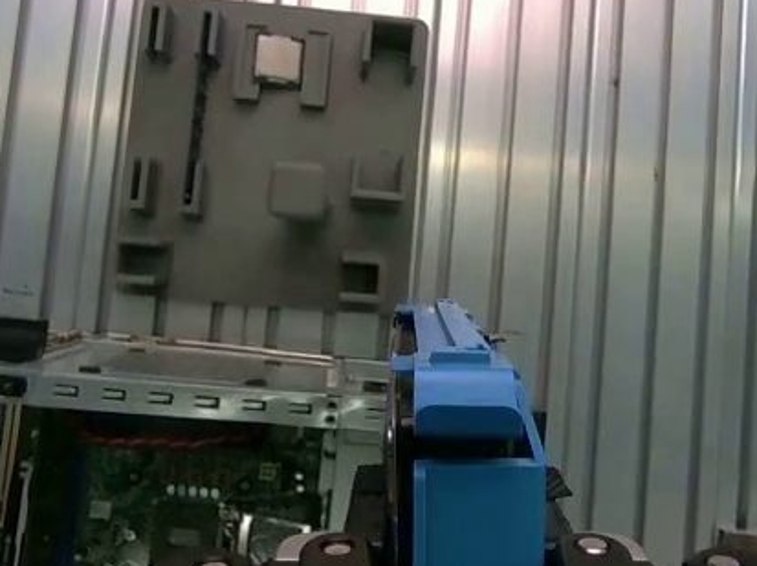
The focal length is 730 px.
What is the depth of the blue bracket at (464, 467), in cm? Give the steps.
Physical span ≈ 2.2 cm
Edge pixels: (413, 471), (545, 462)
Span in pixels = sqrt((545 - 413)^2 + (471 - 462)^2) = 132 px
Depth = focal length * physical span / span in pixels = 730 * 2.2 / 132 = 12.2 cm
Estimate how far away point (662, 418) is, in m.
0.540
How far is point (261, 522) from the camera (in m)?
0.488
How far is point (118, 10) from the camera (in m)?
0.530
